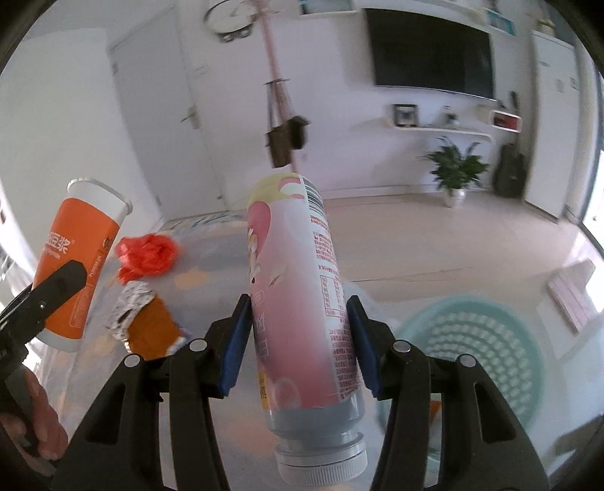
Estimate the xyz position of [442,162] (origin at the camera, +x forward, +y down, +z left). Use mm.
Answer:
(1362, -584, -989)

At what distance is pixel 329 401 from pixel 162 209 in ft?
8.328

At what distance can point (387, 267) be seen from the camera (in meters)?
1.220

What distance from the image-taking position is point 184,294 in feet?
0.945

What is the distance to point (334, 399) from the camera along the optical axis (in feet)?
0.239

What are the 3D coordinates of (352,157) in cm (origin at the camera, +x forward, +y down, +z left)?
(163.4, -65.6, -36.7)

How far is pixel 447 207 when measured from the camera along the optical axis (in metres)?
1.541

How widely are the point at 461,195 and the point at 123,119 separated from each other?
297.2cm

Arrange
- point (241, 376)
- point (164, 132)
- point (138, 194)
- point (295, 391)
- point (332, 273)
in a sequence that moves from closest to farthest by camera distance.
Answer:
1. point (295, 391)
2. point (332, 273)
3. point (241, 376)
4. point (164, 132)
5. point (138, 194)

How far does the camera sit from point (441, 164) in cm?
137.4

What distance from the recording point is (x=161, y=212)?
2127 mm

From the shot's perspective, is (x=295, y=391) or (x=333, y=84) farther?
(x=333, y=84)

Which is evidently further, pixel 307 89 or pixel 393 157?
pixel 393 157

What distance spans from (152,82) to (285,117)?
1.270 metres

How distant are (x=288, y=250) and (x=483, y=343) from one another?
399mm

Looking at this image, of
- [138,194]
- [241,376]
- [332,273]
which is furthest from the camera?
[138,194]

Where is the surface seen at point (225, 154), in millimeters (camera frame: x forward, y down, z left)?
(1700, -728, 624)

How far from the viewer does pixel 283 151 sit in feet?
4.392

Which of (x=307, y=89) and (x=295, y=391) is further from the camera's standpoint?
(x=307, y=89)

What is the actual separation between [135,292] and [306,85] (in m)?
1.584

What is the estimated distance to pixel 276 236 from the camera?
109 mm

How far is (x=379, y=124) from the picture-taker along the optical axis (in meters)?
1.448

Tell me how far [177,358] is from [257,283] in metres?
0.050
